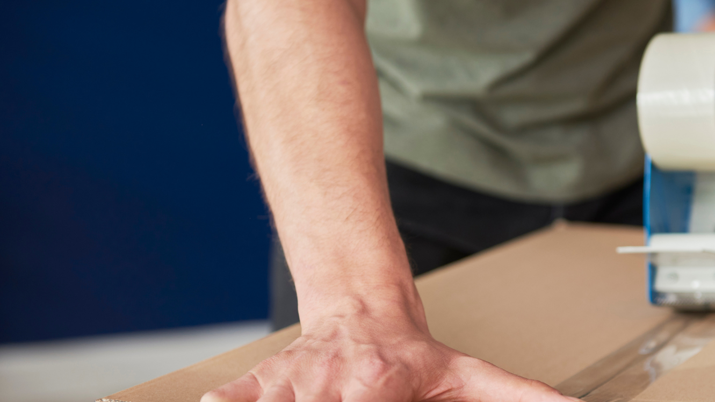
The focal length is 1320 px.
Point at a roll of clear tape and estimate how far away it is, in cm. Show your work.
Pixel: (693, 101)
Edge pixels: (691, 33), (695, 169)
Size in pixels = √((695 - 691)² + (169 - 33)²) = 136 px
Physical size ≈ 9.8 cm
Depth = focal length · physical size / size in pixels = 1320 · 9.8 / 136 = 95.1 cm
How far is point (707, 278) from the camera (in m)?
0.982
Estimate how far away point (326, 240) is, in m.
0.859
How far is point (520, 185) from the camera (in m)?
1.279
